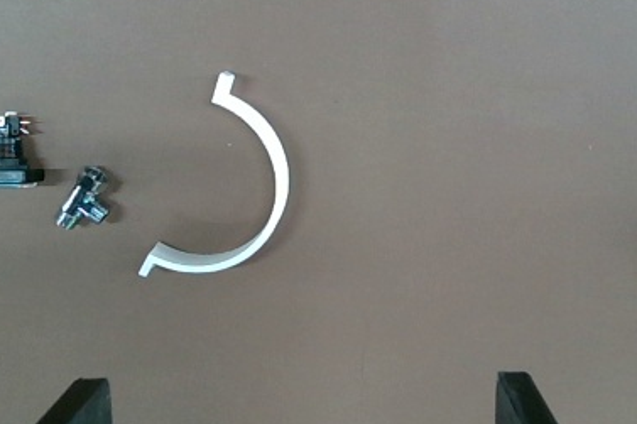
Q: whats the distance gripper tips -> the white C-shaped clip
Measure in cm.
A: Distance is 44.0 cm.
